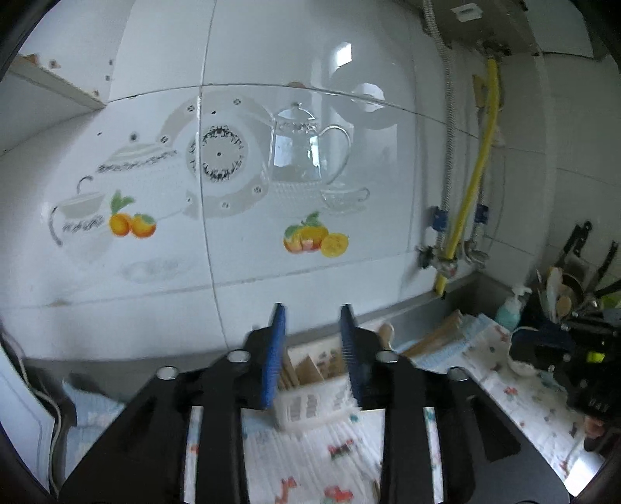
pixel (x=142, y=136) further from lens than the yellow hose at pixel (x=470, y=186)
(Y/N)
N.
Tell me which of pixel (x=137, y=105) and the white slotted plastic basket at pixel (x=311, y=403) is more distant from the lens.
The white slotted plastic basket at pixel (x=311, y=403).
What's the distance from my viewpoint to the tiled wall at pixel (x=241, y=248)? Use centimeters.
29.0 cm.
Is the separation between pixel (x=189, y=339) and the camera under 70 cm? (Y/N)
Y.
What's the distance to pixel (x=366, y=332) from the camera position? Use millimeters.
94 mm.
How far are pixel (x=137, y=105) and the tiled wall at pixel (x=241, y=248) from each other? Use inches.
8.9 in.
